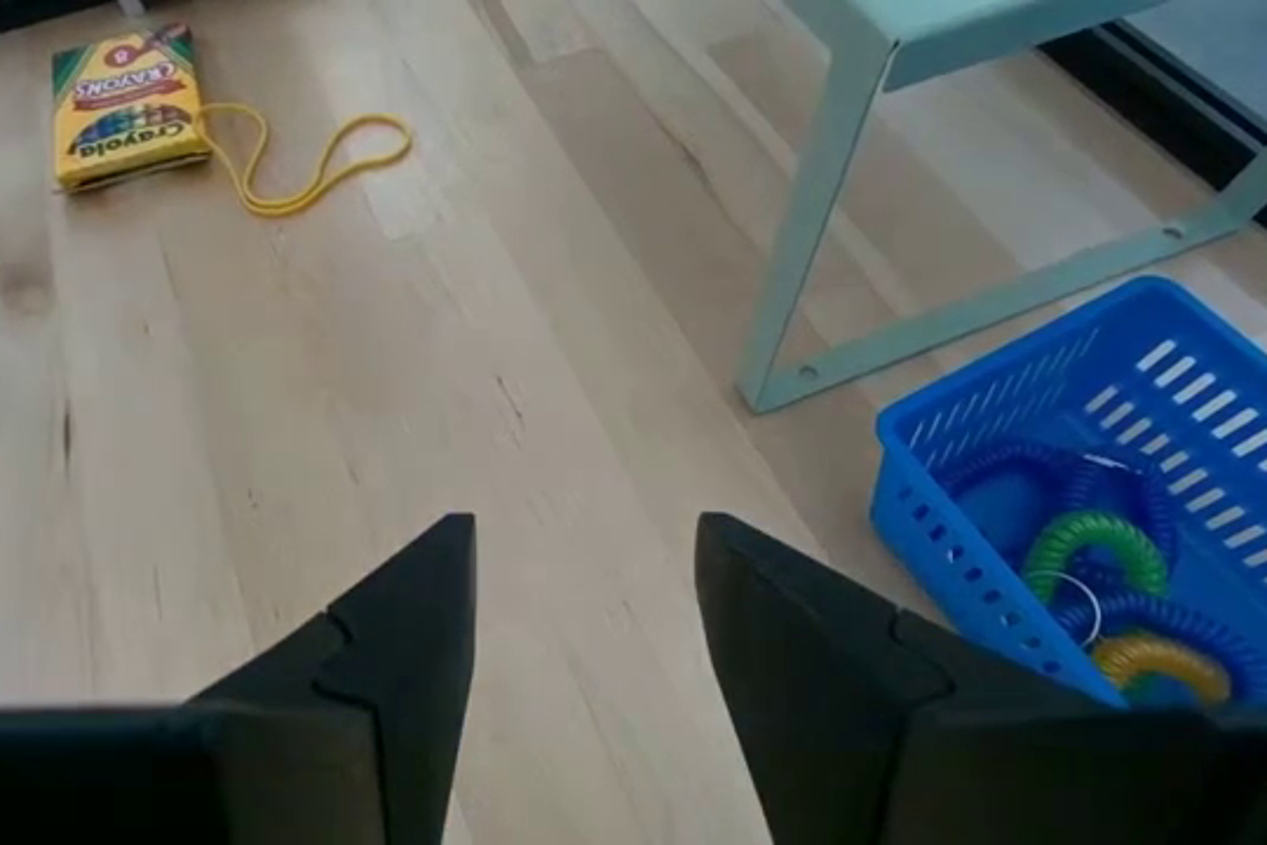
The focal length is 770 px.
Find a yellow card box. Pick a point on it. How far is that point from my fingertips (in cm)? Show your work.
Where the fingertips would meet: pixel (598, 549), depth ≈ 10.9 cm
Yellow card box: pixel (123, 78), depth ≈ 38.6 cm
Ahead = object depth - fingertip depth = 38.6 - 10.9 = 27.7 cm
Right of the fingertips ≈ -21.6 cm
Down from the fingertips ≈ -19.2 cm
Total distance = sqrt(ahead^2 + right^2 + down^2) = sqrt(27.7^2 + (-21.6)^2 + (-19.2)^2) = 40.0 cm
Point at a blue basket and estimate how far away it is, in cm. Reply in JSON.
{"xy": [1134, 376], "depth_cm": 24.9}
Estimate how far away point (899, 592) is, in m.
0.249
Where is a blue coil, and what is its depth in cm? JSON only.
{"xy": [1141, 611], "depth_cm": 21.5}
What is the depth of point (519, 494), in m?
0.274
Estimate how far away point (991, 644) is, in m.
0.221
